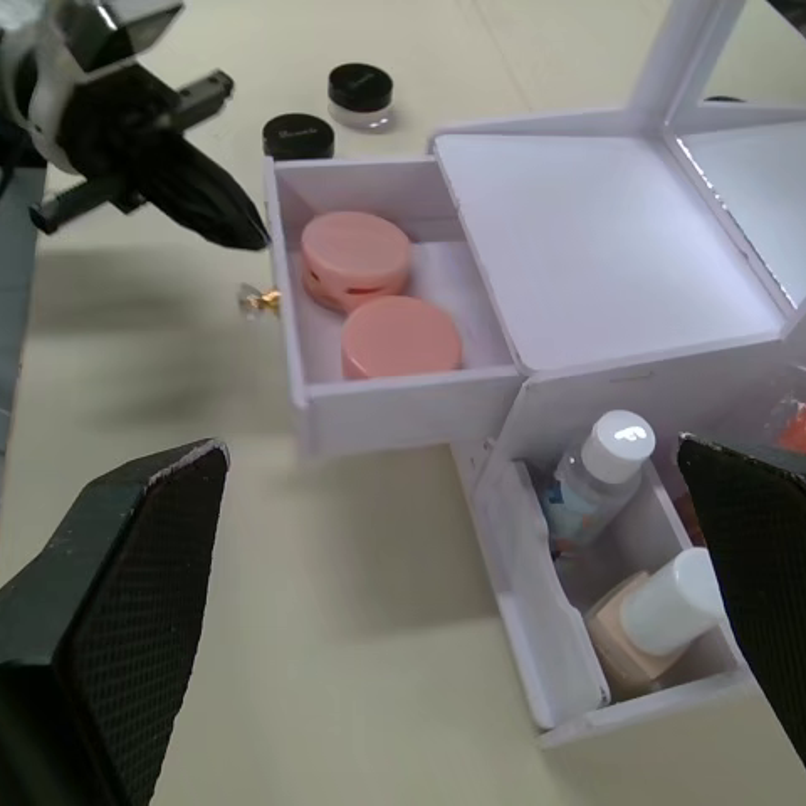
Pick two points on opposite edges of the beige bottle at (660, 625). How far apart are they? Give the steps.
Real span ~ 3.4 cm
Endpoints: (636, 574), (677, 660)
Apparent span = sqrt((677 - 636)**2 + (660 - 574)**2) = 95 px
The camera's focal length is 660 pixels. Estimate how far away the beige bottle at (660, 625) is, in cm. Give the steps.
Depth = focal length * real span / apparent span = 660 * 3.4 / 95 = 23.6 cm
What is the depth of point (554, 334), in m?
0.264
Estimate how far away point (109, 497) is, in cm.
7.1
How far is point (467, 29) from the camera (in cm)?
65.2
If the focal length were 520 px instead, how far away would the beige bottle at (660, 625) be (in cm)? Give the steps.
Depth = focal length * real span / apparent span = 520 * 3.4 / 95 = 18.6 cm
